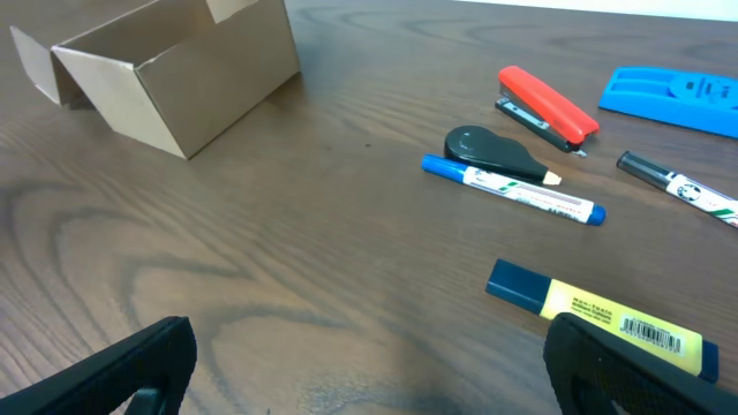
(1) The red stapler @ column 534, row 104 or the yellow highlighter @ column 536, row 293: which is farther from the fingertips of the gripper?
Solution: red stapler
(2) Quick question: the blue pen @ column 574, row 208 or the blue whiteboard duster @ column 687, row 99, which is closer to the gripper's fingertips?
Solution: blue pen
